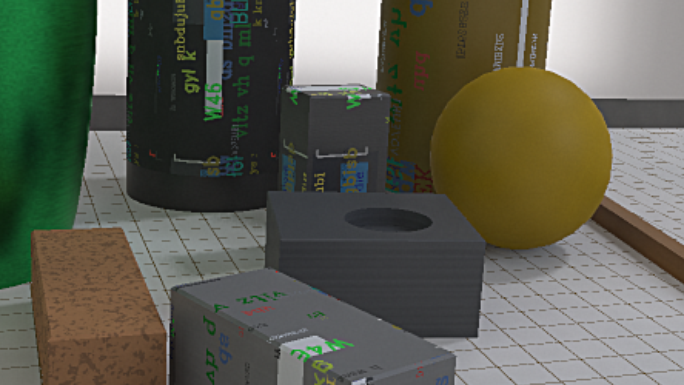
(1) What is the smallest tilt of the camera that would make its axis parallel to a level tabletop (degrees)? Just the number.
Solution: 14
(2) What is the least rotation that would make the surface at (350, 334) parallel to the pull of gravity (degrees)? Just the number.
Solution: 90
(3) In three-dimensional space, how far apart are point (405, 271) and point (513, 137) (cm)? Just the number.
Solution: 8.6
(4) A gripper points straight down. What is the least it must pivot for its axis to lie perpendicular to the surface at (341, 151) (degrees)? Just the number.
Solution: 90
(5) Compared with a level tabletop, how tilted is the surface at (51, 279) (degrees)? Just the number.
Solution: 0
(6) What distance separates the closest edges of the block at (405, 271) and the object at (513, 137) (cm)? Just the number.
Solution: 2.0
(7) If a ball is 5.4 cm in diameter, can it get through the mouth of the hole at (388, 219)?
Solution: no
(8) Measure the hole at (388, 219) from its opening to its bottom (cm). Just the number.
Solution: 0.6
